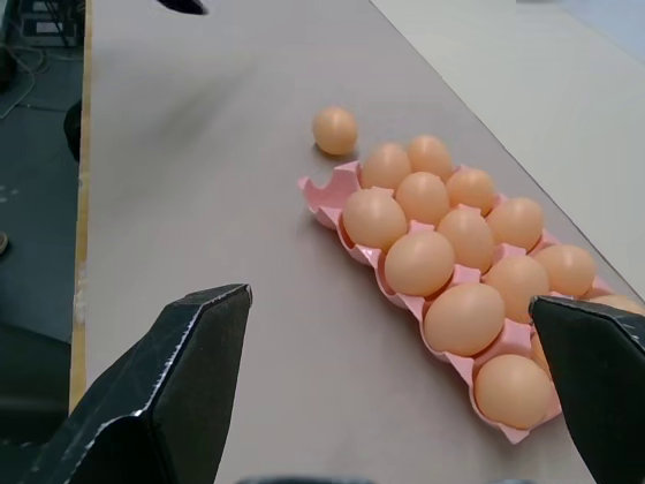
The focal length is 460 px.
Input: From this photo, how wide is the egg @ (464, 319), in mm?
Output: 44 millimeters
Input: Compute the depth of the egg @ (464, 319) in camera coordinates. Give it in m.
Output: 0.249 meters
